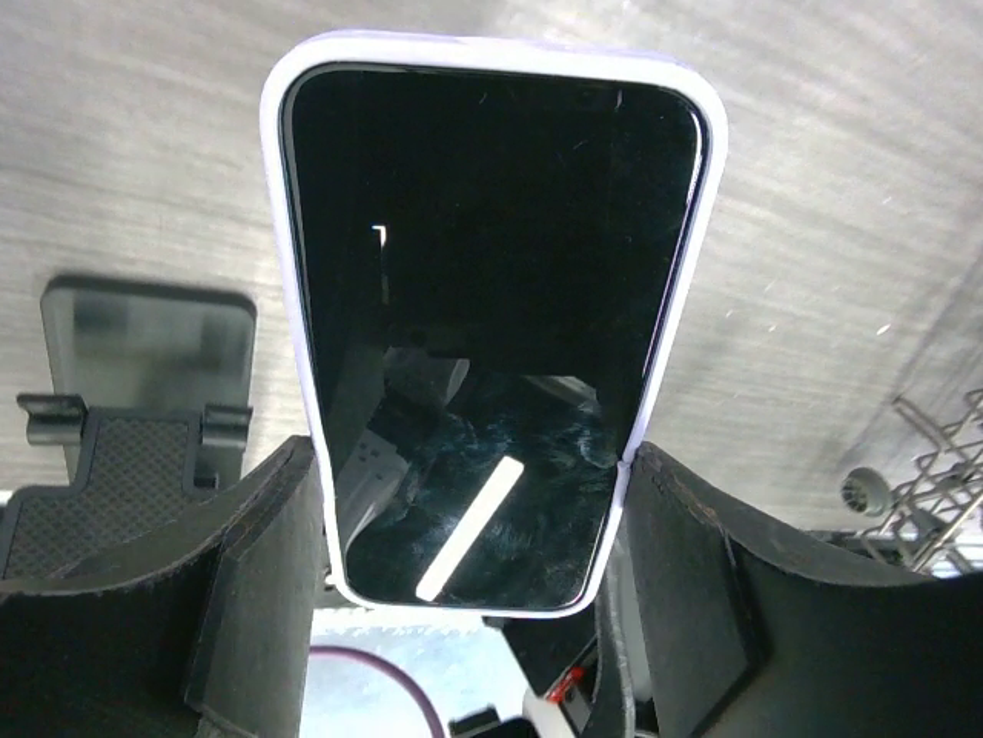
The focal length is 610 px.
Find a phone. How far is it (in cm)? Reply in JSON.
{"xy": [493, 203], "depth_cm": 10.2}
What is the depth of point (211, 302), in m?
0.222
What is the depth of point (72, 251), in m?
0.203
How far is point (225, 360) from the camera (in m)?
0.239
